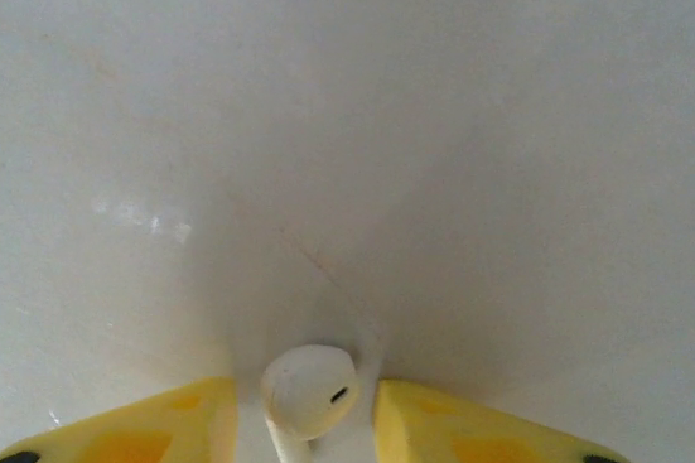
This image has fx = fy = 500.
<question>Q: in the tool frame, how should the end effector translate to align with the earbud?</question>
<answer>0 centimeters left, 1 centimeter up</answer>
